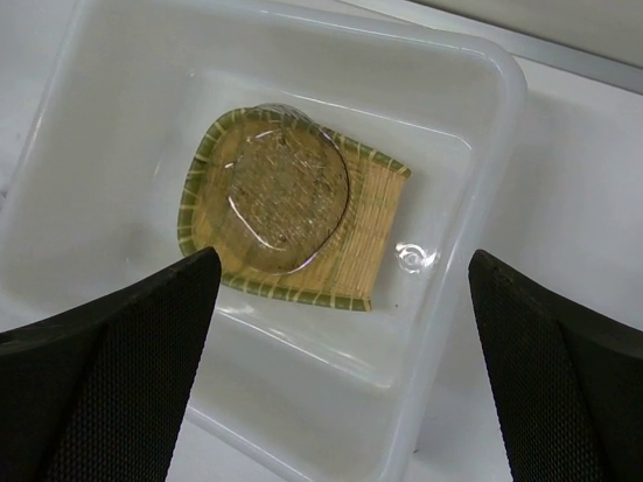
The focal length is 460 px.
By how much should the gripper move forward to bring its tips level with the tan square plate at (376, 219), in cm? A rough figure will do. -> ~16 centimetres
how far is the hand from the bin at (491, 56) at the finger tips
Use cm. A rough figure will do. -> ~20 centimetres
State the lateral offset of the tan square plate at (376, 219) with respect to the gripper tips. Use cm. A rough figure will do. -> Right by 2 centimetres
